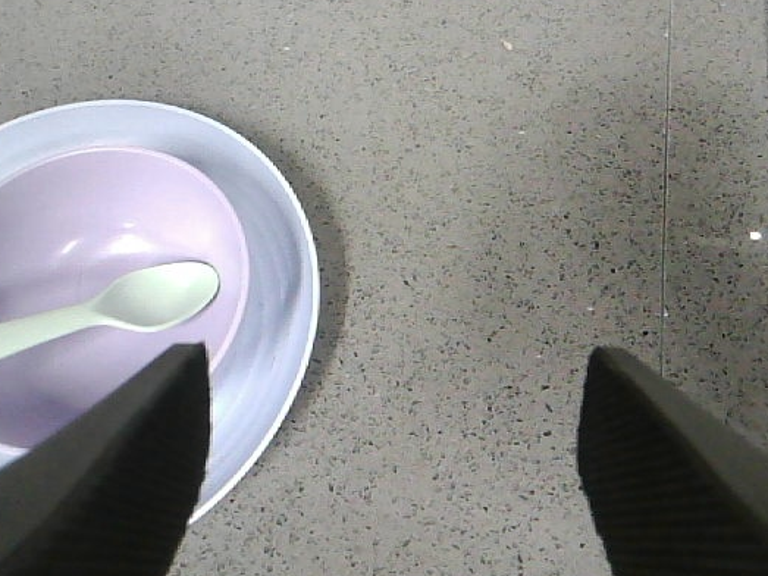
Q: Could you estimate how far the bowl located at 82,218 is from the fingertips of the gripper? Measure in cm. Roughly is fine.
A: The fingertips are 27 cm from the bowl located at 82,218.
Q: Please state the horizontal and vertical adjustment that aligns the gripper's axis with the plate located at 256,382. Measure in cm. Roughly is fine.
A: In the tool frame, pointing the fingers straight at the plate located at 256,382 calls for a shift of 6 cm to the left and 12 cm down.
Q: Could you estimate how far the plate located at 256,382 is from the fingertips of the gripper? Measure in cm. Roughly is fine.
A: The fingertips are 22 cm from the plate located at 256,382.
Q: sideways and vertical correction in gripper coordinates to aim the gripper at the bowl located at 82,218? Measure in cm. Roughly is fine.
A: The sideways and vertical offset from the gripper's axis to the bowl located at 82,218 is 15 cm to the left and 5 cm down.
